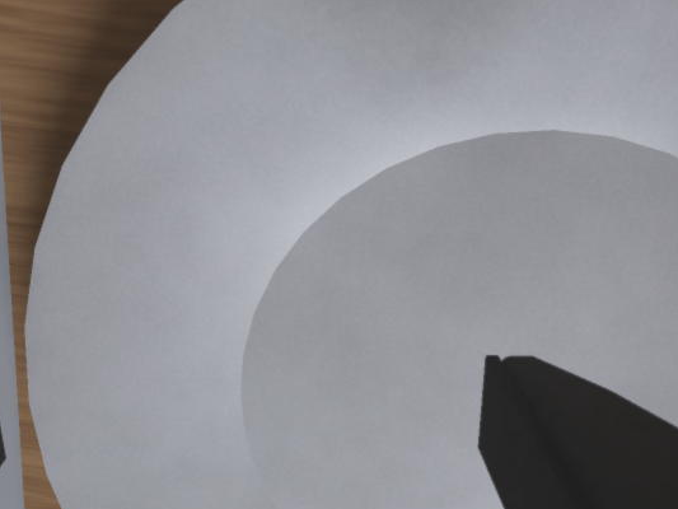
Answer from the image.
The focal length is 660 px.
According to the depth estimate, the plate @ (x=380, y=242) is 15.2 centimetres from the camera.
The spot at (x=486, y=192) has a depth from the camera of 14.6 centimetres.
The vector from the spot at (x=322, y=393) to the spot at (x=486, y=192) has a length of 6.4 centimetres.
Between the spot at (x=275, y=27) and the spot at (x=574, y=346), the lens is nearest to the spot at (x=275, y=27).
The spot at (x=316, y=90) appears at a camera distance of 13.6 centimetres.
